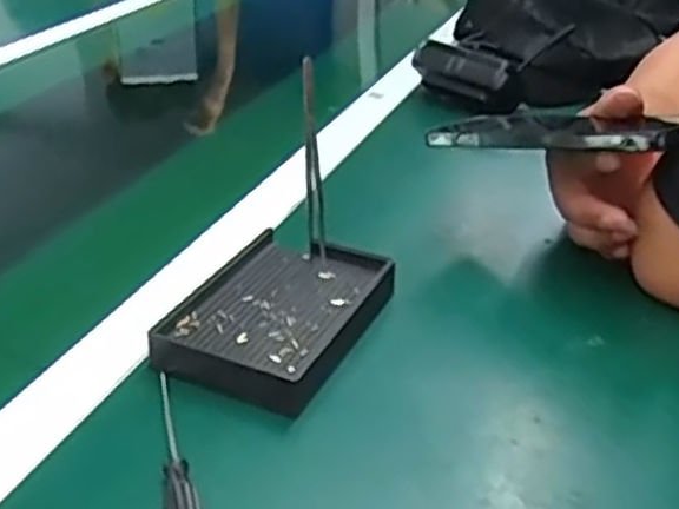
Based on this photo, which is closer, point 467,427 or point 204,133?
point 467,427

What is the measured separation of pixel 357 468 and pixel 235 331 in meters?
0.107

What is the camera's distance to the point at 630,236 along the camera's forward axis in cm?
53.7

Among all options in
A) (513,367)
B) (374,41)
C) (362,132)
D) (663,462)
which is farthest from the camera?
(374,41)

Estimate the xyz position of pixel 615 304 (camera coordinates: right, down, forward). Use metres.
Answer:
(0.167, 0.030, 0.536)

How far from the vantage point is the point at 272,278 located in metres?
0.521

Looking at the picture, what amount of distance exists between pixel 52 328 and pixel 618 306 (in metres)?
1.711

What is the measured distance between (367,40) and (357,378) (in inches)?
69.10

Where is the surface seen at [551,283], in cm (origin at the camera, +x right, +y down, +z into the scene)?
(13.7, 1.9, 57.1)

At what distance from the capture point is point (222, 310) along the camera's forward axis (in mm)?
489

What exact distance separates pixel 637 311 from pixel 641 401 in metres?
0.085

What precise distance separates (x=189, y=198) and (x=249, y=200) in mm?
1379

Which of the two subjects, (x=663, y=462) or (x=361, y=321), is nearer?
(x=663, y=462)

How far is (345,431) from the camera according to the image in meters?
0.431

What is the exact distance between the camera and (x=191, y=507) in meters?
0.365

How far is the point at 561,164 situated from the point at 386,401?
214 mm

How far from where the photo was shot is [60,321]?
2024 millimetres

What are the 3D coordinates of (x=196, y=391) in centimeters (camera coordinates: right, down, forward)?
(-7.4, 7.1, 44.8)

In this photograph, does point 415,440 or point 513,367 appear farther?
point 513,367

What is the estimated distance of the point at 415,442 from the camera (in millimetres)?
426

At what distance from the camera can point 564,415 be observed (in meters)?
0.444

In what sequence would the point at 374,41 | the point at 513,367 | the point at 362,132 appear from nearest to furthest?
the point at 513,367 → the point at 362,132 → the point at 374,41

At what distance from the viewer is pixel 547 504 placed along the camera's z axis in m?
0.391
